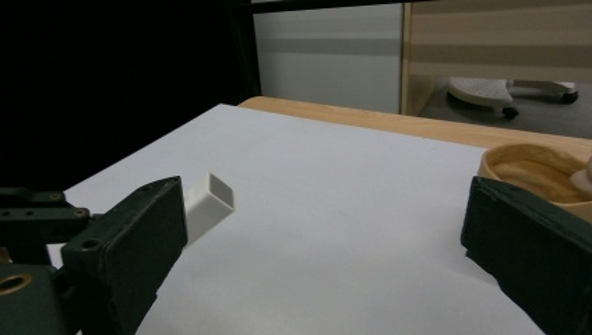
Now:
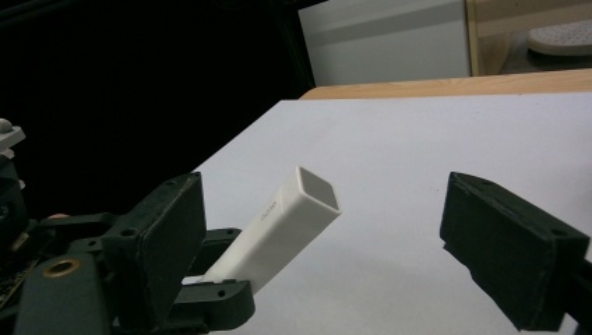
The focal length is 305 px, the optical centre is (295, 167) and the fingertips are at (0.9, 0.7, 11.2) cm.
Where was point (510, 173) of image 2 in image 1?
[401, 205]
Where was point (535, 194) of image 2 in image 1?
[416, 227]
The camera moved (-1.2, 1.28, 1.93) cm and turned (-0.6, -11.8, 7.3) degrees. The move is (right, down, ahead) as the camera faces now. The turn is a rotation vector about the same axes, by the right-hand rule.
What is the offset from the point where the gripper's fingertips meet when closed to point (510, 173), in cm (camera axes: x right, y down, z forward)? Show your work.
Match in image 1: (401, 205)
Lens distortion: small
Corrected for the turn = (401, 205) rotated by (0.6, 11.8, -7.3) degrees = (482, 186)
Disparity in x = 482 − 510 = -28 px
Pixels from centre = 482 − 295 = 187 px
Depth = (focal length × move right − pixels from centre × move ahead) ÷ disparity = (305 × (-1.2) − 187 × 1.93) ÷ (-28) = (-366 − 360.91) ÷ (-28) = -726.91 ÷ (-28) = 26.0 cm
Right of the camera ≈ 18.5 cm
Down from the camera ≈ 0.6 cm
From the fingertips = (right, down, depth) − fingertips = (18.5, 0.6, 26.0) − (0.9, 0.7, 11.2) = (17.6, -0.1, 14.8) cm
Between the fingers? no
